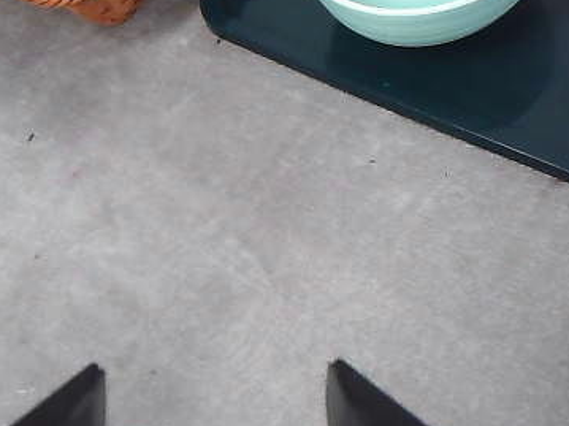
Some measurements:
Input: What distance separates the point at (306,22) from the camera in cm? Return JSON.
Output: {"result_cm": 38.9}
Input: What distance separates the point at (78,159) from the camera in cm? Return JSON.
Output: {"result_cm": 38.9}
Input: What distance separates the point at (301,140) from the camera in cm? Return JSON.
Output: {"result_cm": 36.2}
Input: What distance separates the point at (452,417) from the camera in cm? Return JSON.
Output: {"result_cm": 29.2}
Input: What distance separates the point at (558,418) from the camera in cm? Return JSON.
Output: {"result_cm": 28.4}
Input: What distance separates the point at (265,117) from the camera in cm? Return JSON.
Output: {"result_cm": 37.3}
